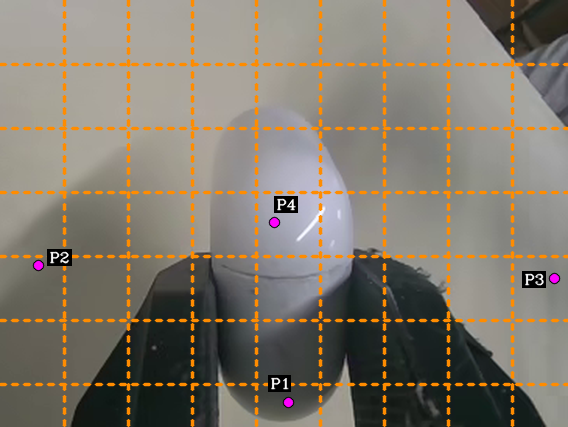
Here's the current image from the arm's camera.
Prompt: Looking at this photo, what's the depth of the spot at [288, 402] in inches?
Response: 3.4

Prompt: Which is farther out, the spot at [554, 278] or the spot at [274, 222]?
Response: spot at [554, 278]

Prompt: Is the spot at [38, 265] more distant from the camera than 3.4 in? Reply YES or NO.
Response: YES

